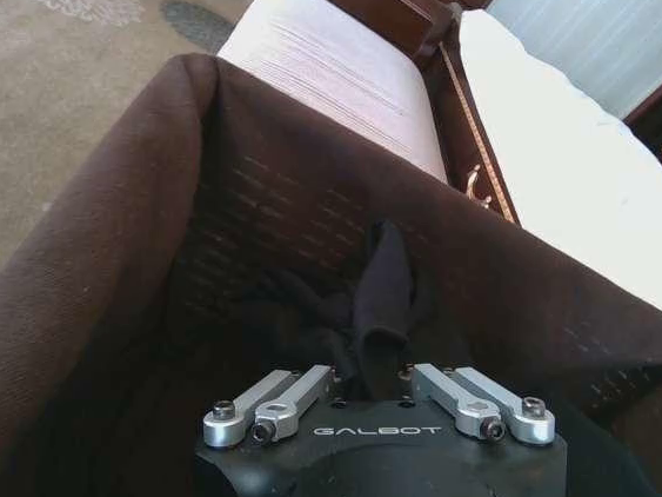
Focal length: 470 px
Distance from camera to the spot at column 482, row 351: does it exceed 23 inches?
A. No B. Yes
A

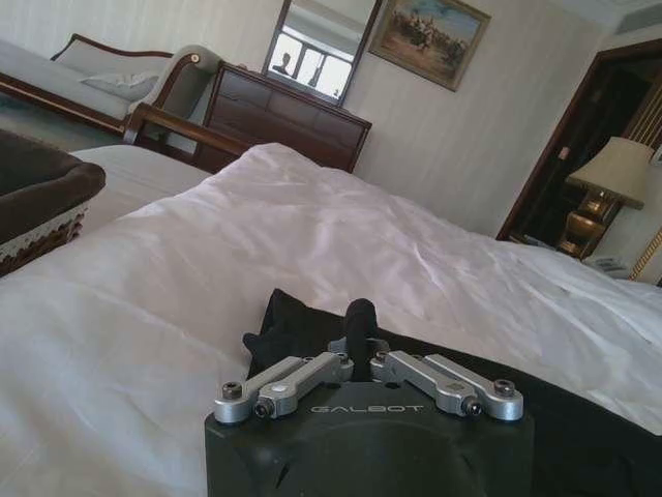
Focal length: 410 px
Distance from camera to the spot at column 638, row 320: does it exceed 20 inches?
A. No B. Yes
B

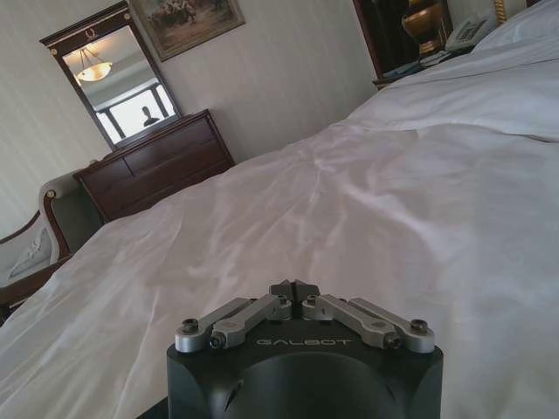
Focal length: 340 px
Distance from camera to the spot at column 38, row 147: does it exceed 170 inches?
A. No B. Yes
A

